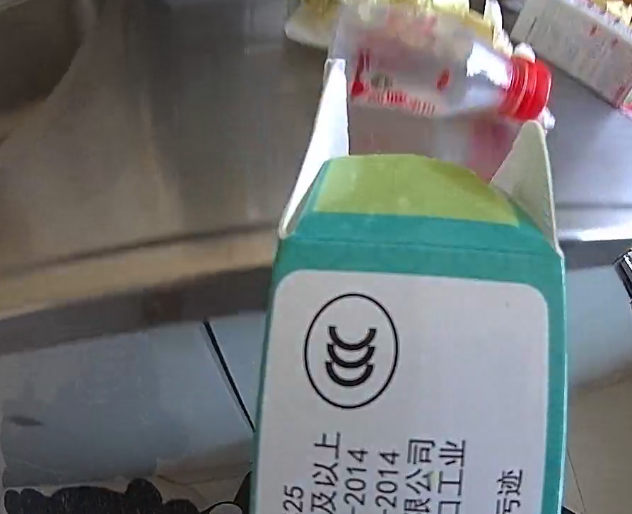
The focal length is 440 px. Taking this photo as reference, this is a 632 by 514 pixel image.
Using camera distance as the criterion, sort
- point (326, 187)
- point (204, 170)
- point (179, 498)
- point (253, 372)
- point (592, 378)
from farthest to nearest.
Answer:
point (592, 378)
point (179, 498)
point (253, 372)
point (204, 170)
point (326, 187)

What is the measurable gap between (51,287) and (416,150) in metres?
0.187

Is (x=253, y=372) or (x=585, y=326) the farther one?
(x=585, y=326)

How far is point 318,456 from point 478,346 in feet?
0.096

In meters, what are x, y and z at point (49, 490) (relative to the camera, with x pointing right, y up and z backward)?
(-0.655, -0.500, -0.774)

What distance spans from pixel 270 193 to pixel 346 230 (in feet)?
0.420

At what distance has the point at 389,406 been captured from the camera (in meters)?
0.060

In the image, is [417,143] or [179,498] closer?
[417,143]

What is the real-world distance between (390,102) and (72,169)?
0.557 ft

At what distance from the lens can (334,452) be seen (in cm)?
5.9

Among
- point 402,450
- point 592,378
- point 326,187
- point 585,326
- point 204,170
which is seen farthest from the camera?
point 592,378

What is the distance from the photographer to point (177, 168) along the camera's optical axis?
202 millimetres

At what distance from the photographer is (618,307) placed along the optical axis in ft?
1.310

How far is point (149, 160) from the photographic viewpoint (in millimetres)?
205

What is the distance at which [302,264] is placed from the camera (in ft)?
0.234

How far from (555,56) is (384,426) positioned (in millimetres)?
362

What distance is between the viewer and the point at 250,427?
522 millimetres

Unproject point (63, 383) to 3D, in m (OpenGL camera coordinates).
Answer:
(-0.198, -0.087, -0.285)

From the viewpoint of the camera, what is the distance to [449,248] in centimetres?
6.7

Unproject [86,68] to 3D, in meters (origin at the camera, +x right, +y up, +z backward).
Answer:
(-0.165, 0.136, -0.257)

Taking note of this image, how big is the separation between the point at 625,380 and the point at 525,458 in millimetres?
1312

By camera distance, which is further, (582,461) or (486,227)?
(582,461)

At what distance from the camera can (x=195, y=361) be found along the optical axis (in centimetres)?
29.8
